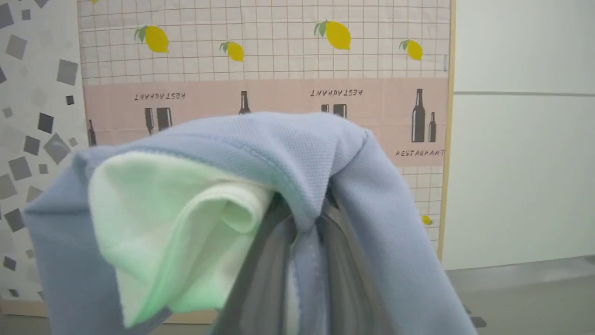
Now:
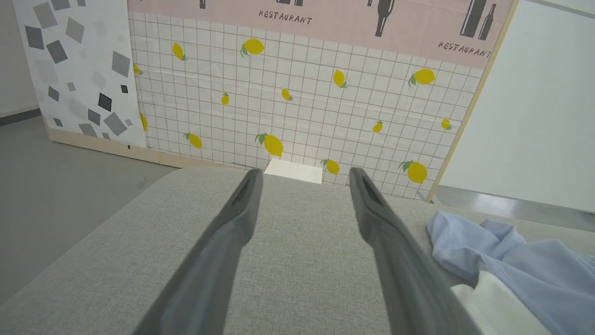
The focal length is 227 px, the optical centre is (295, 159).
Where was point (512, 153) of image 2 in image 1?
[496, 223]
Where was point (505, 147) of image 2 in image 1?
[487, 219]
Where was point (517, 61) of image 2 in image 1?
[467, 145]
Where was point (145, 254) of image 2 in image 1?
out of view
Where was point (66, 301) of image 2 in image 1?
out of view
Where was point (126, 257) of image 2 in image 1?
out of view
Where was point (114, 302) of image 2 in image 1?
out of view
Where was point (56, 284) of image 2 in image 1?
out of view
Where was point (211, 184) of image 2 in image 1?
out of view
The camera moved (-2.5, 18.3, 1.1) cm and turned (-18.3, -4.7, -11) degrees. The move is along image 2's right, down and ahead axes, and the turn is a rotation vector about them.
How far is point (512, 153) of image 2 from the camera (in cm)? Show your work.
Match in image 1: (496, 223)
Lens distortion: too large to triangulate
Estimated depth ≈ 99.6 cm
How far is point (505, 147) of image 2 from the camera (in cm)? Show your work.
Match in image 1: (487, 219)
Lens distortion: too large to triangulate
Estimated depth ≈ 99.0 cm
